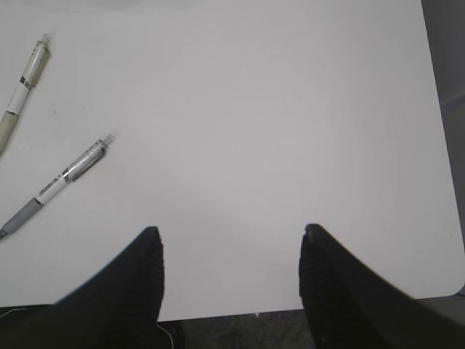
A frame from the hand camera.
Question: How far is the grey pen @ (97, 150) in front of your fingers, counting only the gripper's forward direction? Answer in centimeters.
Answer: The along-axis distance from the fingertips to the grey pen @ (97, 150) works out to 24.6 cm.

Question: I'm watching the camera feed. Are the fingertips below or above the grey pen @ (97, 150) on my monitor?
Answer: In the image, the fingertips are below the grey pen @ (97, 150).

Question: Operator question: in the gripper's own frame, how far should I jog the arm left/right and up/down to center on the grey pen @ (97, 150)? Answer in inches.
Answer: Aligning the claw with the grey pen @ (97, 150) in gripper coordinates takes 5.2 in left and 2.8 in down.

